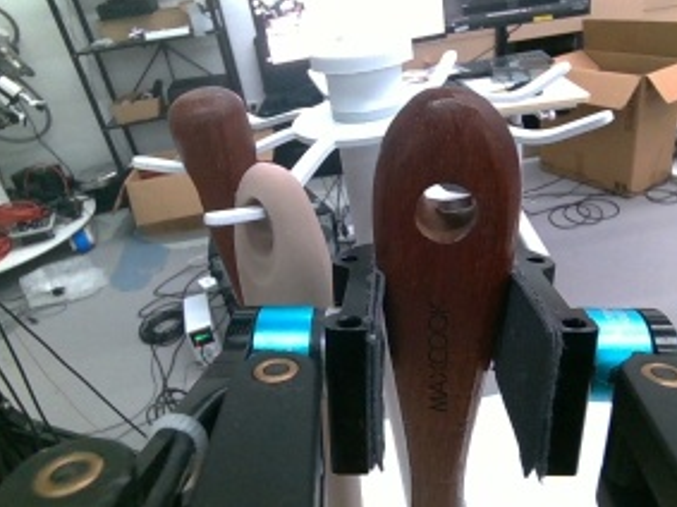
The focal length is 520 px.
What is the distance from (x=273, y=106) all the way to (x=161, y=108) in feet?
1.91

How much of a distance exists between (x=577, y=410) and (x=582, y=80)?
237.5cm

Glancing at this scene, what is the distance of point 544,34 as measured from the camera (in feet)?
7.87

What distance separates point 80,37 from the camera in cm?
277.3

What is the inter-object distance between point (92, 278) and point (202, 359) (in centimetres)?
95.5

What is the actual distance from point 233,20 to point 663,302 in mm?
2451

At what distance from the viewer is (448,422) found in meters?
0.10

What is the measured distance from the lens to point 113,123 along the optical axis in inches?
110.78

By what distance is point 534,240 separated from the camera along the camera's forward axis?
6.240 feet

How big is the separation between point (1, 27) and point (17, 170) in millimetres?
728

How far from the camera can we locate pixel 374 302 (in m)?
0.08

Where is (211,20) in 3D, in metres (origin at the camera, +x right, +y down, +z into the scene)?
(-0.617, -1.151, 2.644)

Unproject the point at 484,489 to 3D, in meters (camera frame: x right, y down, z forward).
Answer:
(0.139, 0.225, 0.479)

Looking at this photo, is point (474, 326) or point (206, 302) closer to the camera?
point (474, 326)

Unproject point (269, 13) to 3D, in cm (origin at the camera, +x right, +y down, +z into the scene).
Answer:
(-20.4, -72.2, 159.3)

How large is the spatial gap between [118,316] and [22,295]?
0.54 m

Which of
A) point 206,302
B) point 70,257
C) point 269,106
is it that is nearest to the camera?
point 206,302

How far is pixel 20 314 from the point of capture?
86.84 inches

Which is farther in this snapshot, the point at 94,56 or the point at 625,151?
the point at 94,56

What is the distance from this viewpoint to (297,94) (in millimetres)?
2809

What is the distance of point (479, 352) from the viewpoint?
94mm

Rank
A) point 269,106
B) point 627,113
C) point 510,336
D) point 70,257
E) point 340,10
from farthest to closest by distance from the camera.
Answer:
point 269,106 → point 70,257 → point 627,113 → point 340,10 → point 510,336

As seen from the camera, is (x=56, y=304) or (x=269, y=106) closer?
(x=56, y=304)
